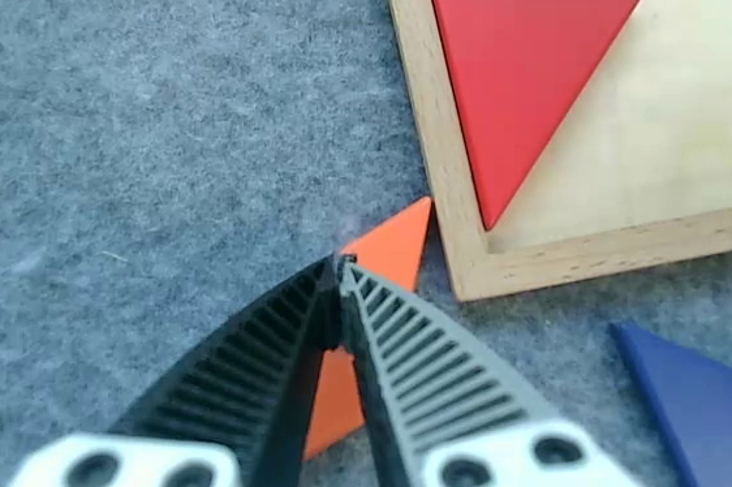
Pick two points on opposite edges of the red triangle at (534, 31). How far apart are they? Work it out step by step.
Actual size ~ 4.5 cm
Edge pixels: (445, 52), (632, 9)
Size in pixels = sqrt((632 - 445)**2 + (52 - 9)**2) = 192 px
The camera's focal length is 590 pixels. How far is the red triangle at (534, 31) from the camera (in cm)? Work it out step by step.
Distance = focal length * actual size / size in pixels = 590 * 4.5 / 192 = 13.8 cm
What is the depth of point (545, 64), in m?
0.138
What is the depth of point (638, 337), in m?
0.130
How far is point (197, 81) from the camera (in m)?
0.153
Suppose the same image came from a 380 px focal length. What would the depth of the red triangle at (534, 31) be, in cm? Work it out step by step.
Distance = focal length * actual size / size in pixels = 380 * 4.5 / 192 = 8.9 cm
